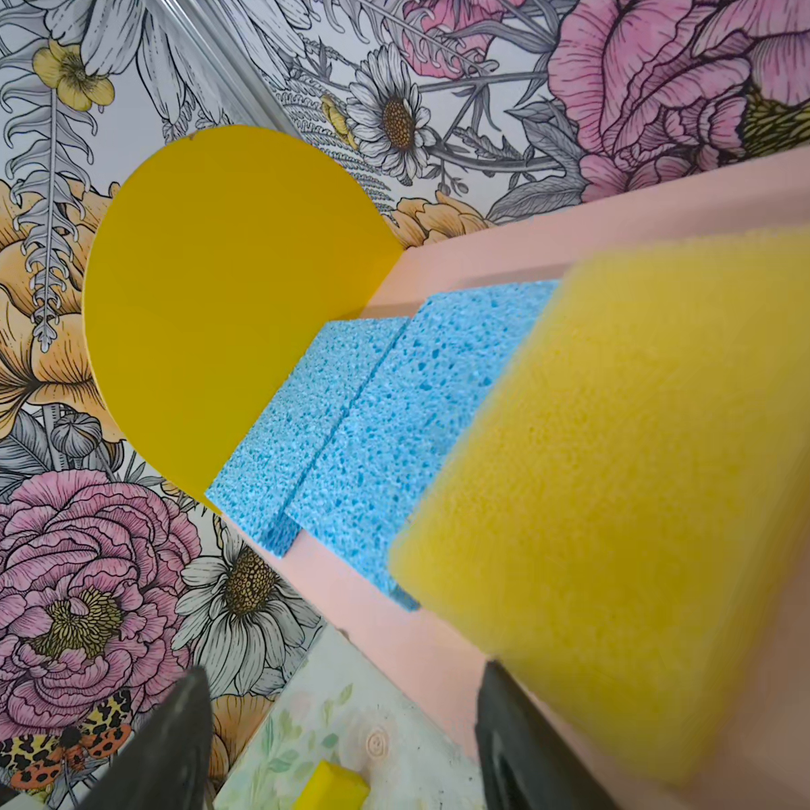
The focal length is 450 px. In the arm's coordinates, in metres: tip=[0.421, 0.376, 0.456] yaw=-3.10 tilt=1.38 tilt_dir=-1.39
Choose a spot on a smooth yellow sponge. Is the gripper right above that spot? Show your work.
Smooth yellow sponge: pixel (655, 456)
Spot straight below the gripper: (435, 744)
Offset right in the picture: about 0.074 m
Offset up in the picture: about 0.027 m
Picture right, in the arm's axes = (cos(yaw), sin(yaw)) = (cos(-3.10), sin(-3.10)) = (-0.999, -0.042)
Picture up, in the arm's axes = (-sin(yaw), cos(yaw)) = (0.042, -0.999)
Move = offset right * picture right + offset up * picture up = 0.074 * (-0.999, -0.042) + 0.027 * (0.042, -0.999) = (-0.073, -0.030) m
Goal = tip + move = (0.421, 0.376) + (-0.073, -0.030) = (0.348, 0.346) m
Distance to move = sqrt((-0.073)^2 + (-0.030)^2) = 0.079 m
Lined up (within 0.02 m)? 0.079 >= 0.02, so no
